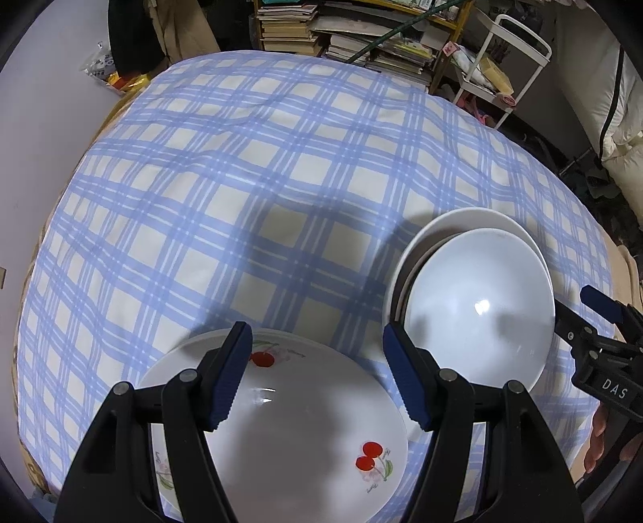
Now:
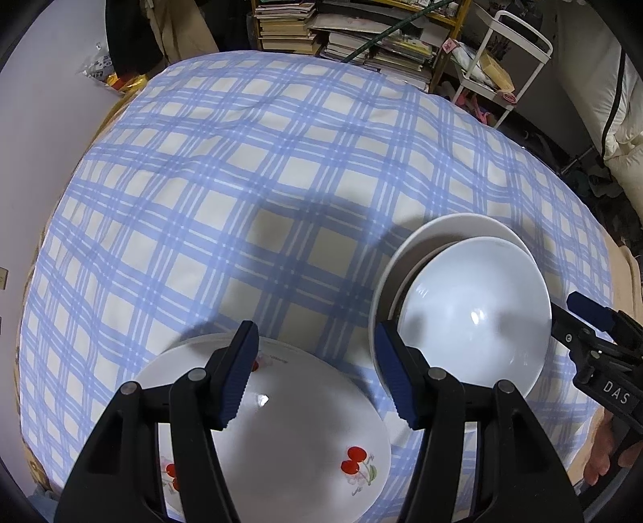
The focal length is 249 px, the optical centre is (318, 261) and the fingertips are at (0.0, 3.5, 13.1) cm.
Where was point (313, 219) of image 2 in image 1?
[327, 214]
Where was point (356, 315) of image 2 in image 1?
[369, 310]
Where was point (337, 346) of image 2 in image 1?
[352, 340]
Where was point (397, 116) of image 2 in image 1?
[404, 117]
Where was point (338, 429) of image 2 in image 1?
[352, 425]
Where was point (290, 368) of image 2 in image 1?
[307, 362]
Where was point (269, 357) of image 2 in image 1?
[286, 351]
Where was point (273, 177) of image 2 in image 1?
[285, 173]
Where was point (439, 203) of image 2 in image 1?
[446, 201]
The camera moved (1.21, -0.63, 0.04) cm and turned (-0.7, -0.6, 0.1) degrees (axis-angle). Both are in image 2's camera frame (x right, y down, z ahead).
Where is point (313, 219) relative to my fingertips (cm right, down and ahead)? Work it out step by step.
In image 1: (327, 214)
Lens distortion: small
With the camera's turn undone = (327, 214) rotated by (0.7, 0.6, -0.1) degrees = (330, 211)
Shift in x = 330 - 313 = 17 px
Pixels from centre = 330 - 318 = 12 px
Depth = (focal length * move right - pixels from centre * move ahead) / shift = (249 * 1.21 - 12 * 0.04) / 17 = (301.29 - 0.48) / 17 = 300.81 / 17 = 17.7 cm
Right of the camera = (x - centre x) * depth / focal length = (313 - 318) * 17.7 / 249 = -0.4 cm
Down from the camera = (y - centre y) * depth / focal length = (219 - 261) * 17.7 / 249 = -3.0 cm
From the fingertips = (right, down, depth) - fingertips = (-0.4, -3.0, 17.7) - (0.0, 3.5, 13.1) = (-0.4, -6.5, 4.6) cm
Between the fingers? no
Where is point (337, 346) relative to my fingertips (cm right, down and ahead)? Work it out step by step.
In image 1: (352, 340)
Lens distortion: small
With the camera's turn undone = (352, 340) rotated by (0.7, 0.6, -0.1) degrees = (355, 337)
Shift in x = 355 - 337 = 18 px
Pixels from centre = 355 - 318 = 37 px
Depth = (focal length * move right - pixels from centre * move ahead) / shift = (249 * 1.21 - 37 * 0.04) / 18 = (301.29 - 1.48) / 18 = 299.81 / 18 = 16.7 cm
Right of the camera ~ 1.4 cm
Down from the camera ~ 5.9 cm
From the fingertips = (right, down, depth) - fingertips = (1.4, 5.9, 16.7) - (0.0, 3.5, 13.1) = (1.4, 2.4, 3.6) cm
Between the fingers? no
